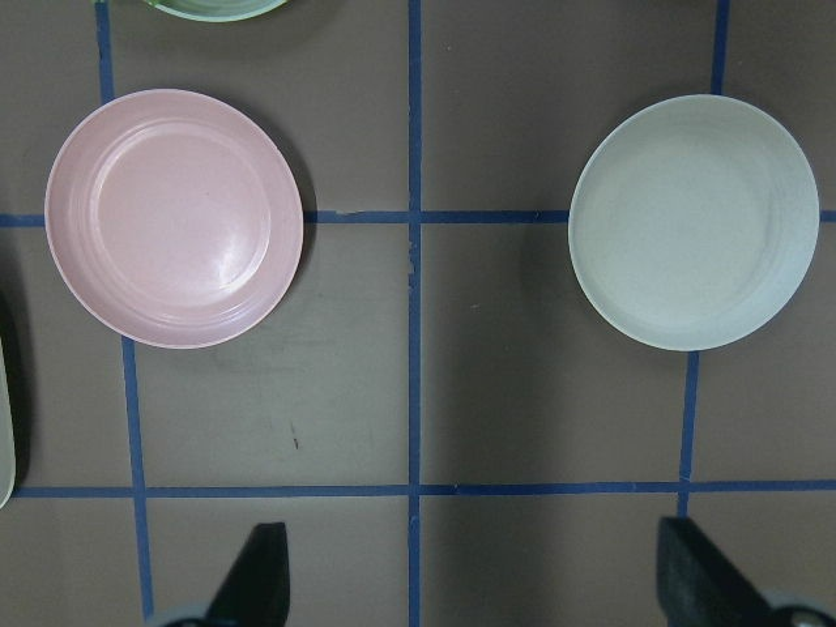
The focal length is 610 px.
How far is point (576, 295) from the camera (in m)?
0.513
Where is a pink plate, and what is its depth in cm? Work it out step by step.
Pixel: (174, 217)
Edge pixels: (174, 89), (174, 349)
Size in pixels = 349 − 89 = 260 px
True size ≈ 20.4 cm
Distance from the camera = focal length × true size ÷ size in pixels = 610 × 20.4 ÷ 260 = 47.9 cm
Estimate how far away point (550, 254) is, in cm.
50.7
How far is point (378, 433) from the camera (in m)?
0.530
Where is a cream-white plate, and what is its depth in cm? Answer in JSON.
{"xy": [692, 222], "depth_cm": 49.9}
